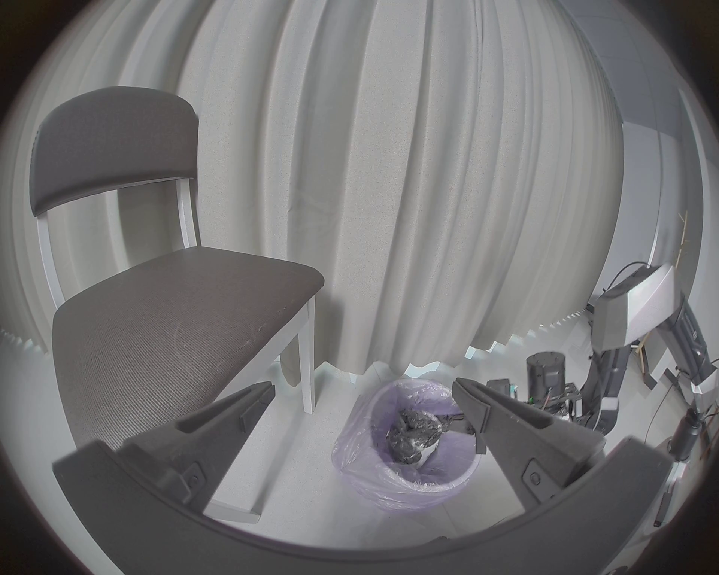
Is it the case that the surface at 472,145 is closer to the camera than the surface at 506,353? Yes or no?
Yes.
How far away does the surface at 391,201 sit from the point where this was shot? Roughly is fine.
41 centimeters.
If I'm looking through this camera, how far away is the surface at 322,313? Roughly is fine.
55 centimeters.
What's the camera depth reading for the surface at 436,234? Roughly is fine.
46 centimeters.
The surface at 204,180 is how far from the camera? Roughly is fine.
34 centimeters.
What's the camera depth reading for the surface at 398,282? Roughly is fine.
57 centimeters.
